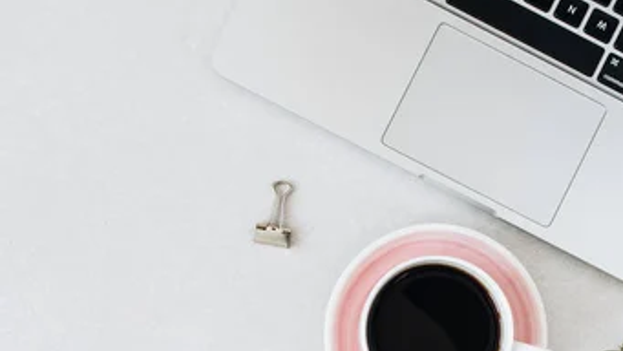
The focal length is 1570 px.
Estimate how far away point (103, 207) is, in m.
0.911
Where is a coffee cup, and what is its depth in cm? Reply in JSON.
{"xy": [441, 331], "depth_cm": 84.5}
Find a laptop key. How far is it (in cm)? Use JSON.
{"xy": [525, 26], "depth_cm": 88.0}
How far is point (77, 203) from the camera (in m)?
0.911
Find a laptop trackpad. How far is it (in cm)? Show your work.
Pixel: (494, 125)
Opposite edges: (411, 81), (576, 169)
Size in the image = sqrt((576 - 411)^2 + (169 - 81)^2) = 187 px
Real size ≈ 10.5 cm
Distance = focal length * real size / size in the image = 1570 * 10.5 / 187 = 88.2 cm
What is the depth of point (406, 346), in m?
0.844
